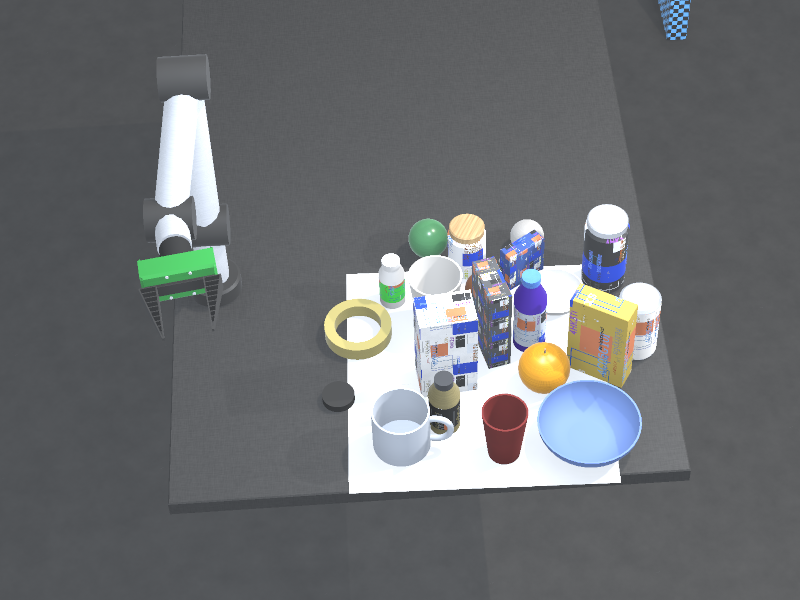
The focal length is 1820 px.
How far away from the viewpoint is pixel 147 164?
4424 millimetres

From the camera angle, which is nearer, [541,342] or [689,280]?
[541,342]

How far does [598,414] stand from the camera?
2849 mm

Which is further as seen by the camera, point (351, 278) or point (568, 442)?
point (351, 278)

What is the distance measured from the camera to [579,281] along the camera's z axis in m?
2.999

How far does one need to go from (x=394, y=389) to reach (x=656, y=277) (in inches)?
58.30

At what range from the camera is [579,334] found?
9.329 ft

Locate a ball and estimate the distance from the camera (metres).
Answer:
(428, 238), 3.030 metres

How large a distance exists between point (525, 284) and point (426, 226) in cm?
27.1

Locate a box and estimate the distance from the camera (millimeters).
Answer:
[446, 339], 2785 millimeters

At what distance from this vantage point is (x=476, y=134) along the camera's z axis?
3268mm

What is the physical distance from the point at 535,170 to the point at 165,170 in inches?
29.89

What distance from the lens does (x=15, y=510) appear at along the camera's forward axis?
148.79 inches

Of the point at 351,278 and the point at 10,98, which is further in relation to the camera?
the point at 10,98

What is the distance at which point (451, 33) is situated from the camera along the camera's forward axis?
3446 mm

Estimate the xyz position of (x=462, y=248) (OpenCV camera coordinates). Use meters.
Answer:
(0.102, -0.084, 2.981)

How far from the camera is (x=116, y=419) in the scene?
12.875ft

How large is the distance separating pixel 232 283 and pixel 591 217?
1.966ft

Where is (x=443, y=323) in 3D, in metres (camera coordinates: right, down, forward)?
(0.066, 0.036, 2.758)
